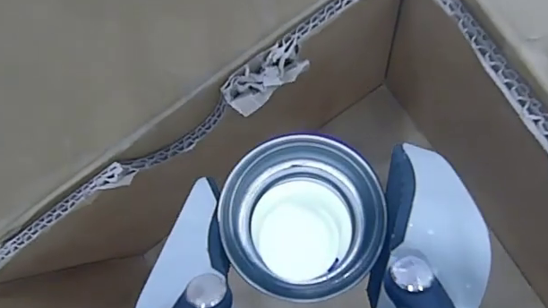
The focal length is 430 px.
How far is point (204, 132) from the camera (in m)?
0.192
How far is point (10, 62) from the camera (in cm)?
12.5
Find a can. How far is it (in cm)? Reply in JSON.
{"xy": [303, 202], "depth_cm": 10.0}
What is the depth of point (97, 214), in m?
0.196
